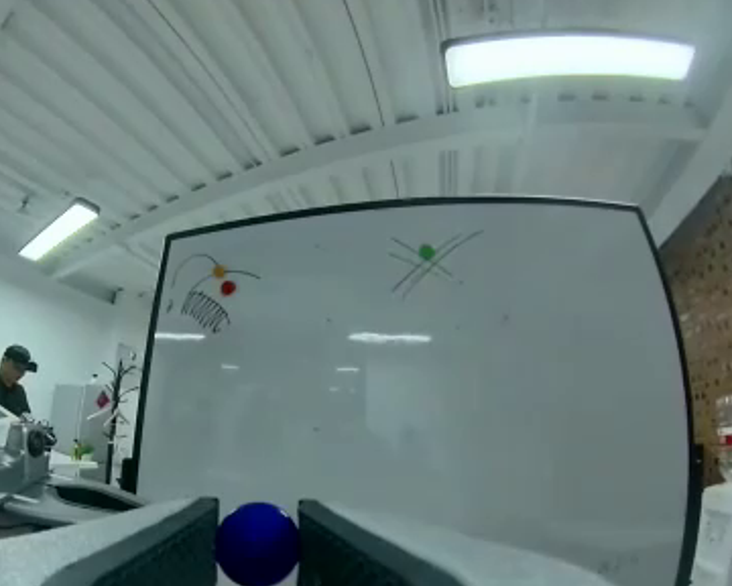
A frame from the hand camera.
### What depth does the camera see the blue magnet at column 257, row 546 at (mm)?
74 millimeters.

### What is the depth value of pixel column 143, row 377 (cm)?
53.7 centimeters.

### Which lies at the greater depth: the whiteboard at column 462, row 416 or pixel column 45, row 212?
Pixel column 45, row 212.

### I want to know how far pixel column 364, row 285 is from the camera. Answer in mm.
621 millimeters.

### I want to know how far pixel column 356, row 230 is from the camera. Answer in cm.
67.5 centimeters.

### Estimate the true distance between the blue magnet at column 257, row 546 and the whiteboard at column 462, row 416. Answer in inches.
19.8 inches.

